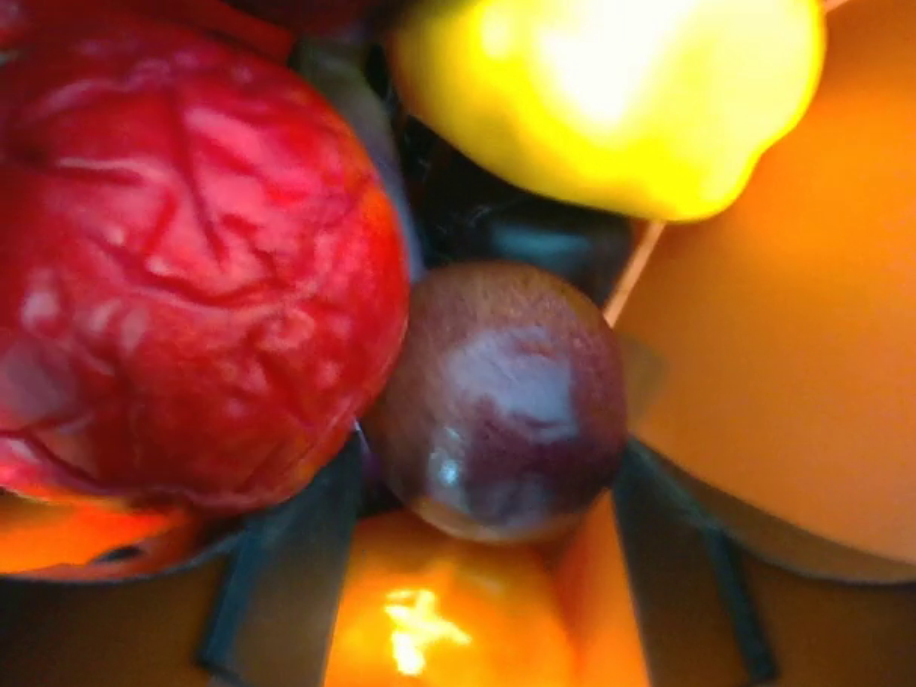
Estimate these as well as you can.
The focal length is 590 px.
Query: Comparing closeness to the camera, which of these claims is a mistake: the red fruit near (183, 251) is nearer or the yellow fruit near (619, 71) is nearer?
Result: The yellow fruit is nearer.
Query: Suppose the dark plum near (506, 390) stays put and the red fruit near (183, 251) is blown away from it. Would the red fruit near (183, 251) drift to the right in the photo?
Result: No.
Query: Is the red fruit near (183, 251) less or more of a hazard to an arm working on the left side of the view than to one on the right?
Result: More.
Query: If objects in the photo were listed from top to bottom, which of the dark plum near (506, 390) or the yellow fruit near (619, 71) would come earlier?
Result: The yellow fruit.
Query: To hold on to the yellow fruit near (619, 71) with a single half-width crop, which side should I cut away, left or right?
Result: Left.
